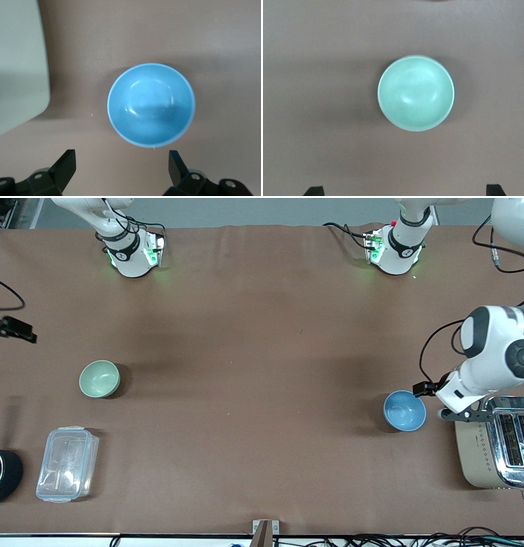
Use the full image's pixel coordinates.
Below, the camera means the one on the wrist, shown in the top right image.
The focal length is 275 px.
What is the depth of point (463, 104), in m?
0.531
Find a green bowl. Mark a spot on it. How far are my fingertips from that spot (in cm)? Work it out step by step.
Where the fingertips would meet: at (405, 189), depth ~ 16.4 cm
Green bowl: at (416, 93), depth ~ 51.7 cm
Ahead = object depth - fingertip depth = 51.7 - 16.4 = 35.3 cm
Right of the fingertips ~ -0.4 cm
Down from the fingertips ~ -5.5 cm
Total distance = sqrt(ahead**2 + right**2 + down**2) = sqrt(35.3**2 + (-0.4)**2 + (-5.5)**2) = 35.7 cm
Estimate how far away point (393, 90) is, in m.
0.512
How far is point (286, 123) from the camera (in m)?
0.550
